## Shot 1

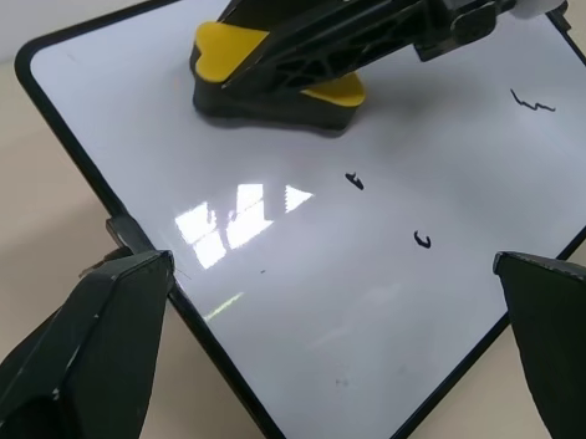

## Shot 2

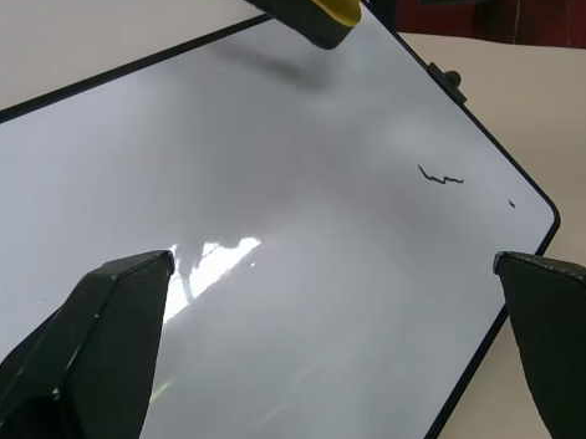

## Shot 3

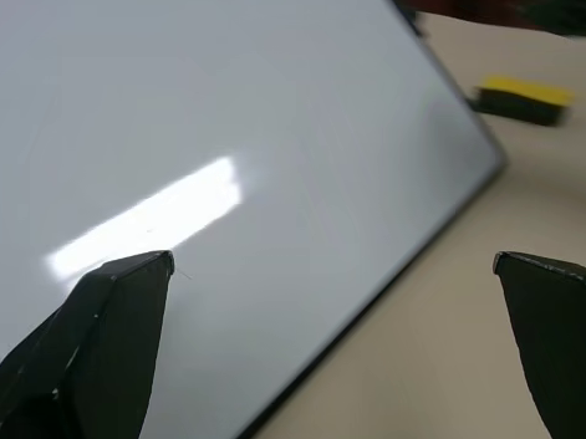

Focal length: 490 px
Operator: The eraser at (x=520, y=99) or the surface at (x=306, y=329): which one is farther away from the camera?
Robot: The eraser at (x=520, y=99) is the more distant one.
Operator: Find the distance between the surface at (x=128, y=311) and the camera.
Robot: The camera is 3.0 inches from the surface at (x=128, y=311).
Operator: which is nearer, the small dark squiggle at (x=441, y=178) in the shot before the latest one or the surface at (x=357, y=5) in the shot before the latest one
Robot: The surface at (x=357, y=5) in the shot before the latest one, I think.
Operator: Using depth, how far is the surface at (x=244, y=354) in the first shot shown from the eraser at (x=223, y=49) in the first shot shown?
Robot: approx 4.3 inches
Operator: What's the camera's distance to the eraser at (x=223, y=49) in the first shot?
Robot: Maybe 7.0 inches.
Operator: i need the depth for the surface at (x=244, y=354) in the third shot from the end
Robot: It's about 6.4 inches away.
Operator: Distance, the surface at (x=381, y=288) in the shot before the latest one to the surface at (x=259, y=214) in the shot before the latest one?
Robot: Around 2.5 inches, point to point.
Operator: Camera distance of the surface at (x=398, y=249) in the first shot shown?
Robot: Approximately 7.7 inches.
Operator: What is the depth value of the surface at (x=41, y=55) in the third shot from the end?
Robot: Around 6.8 inches.
